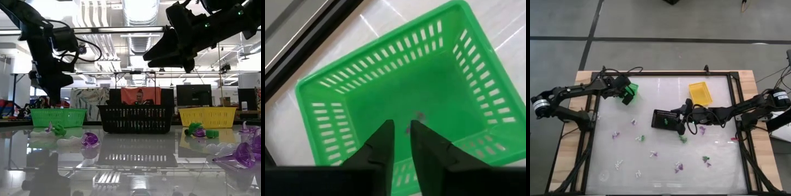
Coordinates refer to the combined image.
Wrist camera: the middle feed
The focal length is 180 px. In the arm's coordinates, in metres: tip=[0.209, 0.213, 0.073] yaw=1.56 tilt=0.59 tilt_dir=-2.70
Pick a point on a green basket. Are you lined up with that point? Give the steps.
Green basket: at (474, 77)
Going straight down, the gripper lands at: (418, 128)
Gap right in the image ≈ 0.051 m
Gap up in the image ≈ 0.040 m
Image right, in the arm's axes = (cos(yaw), sin(yaw)) = (cos(1.56), sin(1.56)) = (0.011, 1.000)
Image up, in the arm's axes = (-sin(yaw), cos(yaw)) = (-1.000, 0.011)
Move = gap right * image right + gap up * image up = 0.051 * (0.011, 1.000) + 0.040 * (-1.000, 0.011) = (-0.039, 0.051) m
Target = tip + move = (0.209, 0.213) + (-0.039, 0.051) = (0.170, 0.264) m
Distance to move = sqrt((-0.039)^2 + 0.051^2) = 0.064 m
Lined up (within 0.02 m)? 0.064 >= 0.02, so no
